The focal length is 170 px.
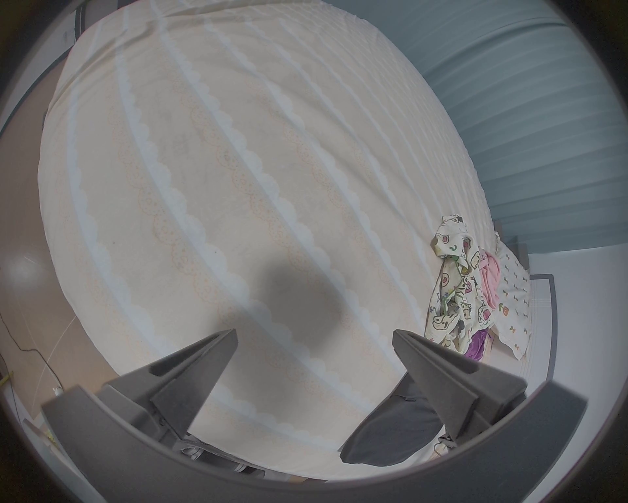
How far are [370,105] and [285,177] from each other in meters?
0.25

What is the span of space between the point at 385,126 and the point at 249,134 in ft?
0.82

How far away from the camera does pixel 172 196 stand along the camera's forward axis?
4.28 inches

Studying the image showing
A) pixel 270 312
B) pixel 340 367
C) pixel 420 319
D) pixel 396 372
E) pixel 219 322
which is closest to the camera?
pixel 219 322

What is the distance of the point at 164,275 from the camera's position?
103mm

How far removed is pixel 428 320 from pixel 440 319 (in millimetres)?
26

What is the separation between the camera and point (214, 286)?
12.1cm

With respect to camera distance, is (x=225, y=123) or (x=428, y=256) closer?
(x=225, y=123)

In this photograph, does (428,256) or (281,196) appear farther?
(428,256)

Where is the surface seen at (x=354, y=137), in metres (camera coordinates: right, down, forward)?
(0.057, -0.158, 0.206)

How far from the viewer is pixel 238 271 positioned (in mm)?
131

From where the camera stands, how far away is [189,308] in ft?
0.36

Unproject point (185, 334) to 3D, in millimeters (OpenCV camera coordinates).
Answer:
(-99, 64, 104)

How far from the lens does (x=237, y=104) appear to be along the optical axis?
0.446ft

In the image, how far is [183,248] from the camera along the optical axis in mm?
112

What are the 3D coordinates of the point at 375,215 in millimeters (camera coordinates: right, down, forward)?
(79, -46, 208)

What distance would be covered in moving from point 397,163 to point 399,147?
0.151ft

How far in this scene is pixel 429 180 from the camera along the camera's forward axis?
1.000ft

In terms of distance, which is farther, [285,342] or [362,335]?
[362,335]

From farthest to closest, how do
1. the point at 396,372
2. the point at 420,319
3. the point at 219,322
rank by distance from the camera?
the point at 420,319 > the point at 396,372 > the point at 219,322

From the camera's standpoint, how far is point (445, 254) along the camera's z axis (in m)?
0.26

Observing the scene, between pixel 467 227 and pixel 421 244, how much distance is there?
357 millimetres

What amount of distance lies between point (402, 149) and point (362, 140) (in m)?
0.11
